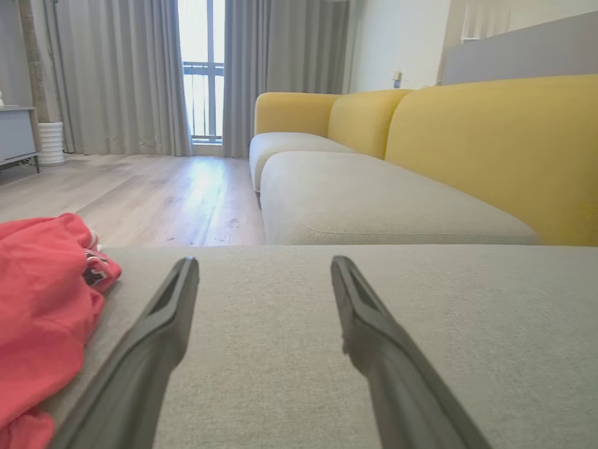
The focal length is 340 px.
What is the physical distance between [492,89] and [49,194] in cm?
232.3

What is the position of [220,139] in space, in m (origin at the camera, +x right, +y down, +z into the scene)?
(-0.910, -0.975, 3.847)

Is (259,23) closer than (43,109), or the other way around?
(43,109)

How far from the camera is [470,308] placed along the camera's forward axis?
34.6 cm

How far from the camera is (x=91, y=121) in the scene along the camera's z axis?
133.16 inches

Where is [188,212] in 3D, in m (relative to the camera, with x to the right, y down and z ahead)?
(-0.609, -0.065, 1.810)

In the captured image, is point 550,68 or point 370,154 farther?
point 370,154

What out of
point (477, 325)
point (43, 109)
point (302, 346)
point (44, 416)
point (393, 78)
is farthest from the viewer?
point (43, 109)

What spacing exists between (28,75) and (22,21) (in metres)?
0.462

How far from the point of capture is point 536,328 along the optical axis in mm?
324

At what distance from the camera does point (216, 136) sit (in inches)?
151.04

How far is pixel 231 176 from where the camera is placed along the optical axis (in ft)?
9.040

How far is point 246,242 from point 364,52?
7.768 feet

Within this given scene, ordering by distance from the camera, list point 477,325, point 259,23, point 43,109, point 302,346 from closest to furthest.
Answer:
1. point 302,346
2. point 477,325
3. point 43,109
4. point 259,23

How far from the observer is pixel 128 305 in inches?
12.28

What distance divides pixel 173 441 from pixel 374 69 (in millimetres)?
3068

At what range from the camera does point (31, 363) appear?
19.8cm

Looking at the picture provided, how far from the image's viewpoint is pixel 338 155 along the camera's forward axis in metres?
1.518

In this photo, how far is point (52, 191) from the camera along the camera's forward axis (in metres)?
2.009

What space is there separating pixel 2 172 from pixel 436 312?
10.795 feet

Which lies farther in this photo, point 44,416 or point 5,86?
point 5,86

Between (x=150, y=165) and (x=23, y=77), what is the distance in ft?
4.405

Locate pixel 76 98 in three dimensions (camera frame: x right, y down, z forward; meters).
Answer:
(-2.302, -1.313, 3.291)
